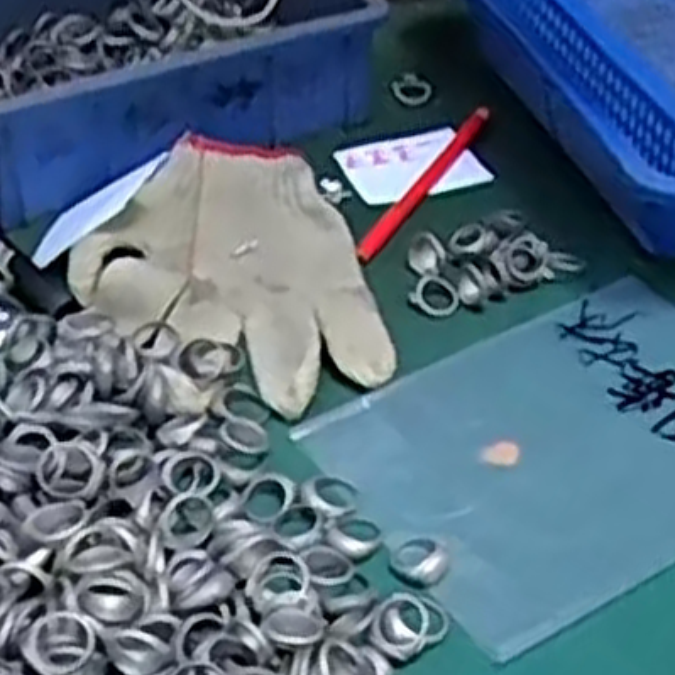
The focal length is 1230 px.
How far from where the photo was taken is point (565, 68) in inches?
25.55

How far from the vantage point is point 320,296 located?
1.905 feet

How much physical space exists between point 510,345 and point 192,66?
229 millimetres

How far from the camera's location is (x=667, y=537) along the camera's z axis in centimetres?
47.6

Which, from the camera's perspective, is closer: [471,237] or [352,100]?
[471,237]

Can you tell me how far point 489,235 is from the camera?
24.61 inches

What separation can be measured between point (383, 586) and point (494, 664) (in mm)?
53

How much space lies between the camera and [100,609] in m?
0.43

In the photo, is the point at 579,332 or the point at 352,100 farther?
the point at 352,100

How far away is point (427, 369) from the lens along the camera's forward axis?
0.56 metres

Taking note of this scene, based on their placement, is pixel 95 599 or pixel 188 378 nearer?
pixel 95 599

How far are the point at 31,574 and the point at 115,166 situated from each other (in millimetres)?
285

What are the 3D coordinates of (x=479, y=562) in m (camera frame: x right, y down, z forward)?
(0.055, 0.087, 0.470)

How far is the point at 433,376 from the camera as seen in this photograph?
552 millimetres

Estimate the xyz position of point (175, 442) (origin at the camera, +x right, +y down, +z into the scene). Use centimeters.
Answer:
(-6.7, 4.4, 51.5)

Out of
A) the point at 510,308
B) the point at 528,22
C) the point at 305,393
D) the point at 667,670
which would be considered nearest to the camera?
the point at 667,670

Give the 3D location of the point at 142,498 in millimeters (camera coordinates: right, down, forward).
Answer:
(-77, 64, 496)

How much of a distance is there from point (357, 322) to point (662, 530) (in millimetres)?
173

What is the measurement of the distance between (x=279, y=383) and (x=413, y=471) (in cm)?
7.3

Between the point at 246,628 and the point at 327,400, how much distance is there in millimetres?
139

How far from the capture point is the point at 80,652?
0.42 metres

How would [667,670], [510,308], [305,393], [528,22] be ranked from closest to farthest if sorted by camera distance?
[667,670], [305,393], [510,308], [528,22]

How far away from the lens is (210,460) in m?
0.51
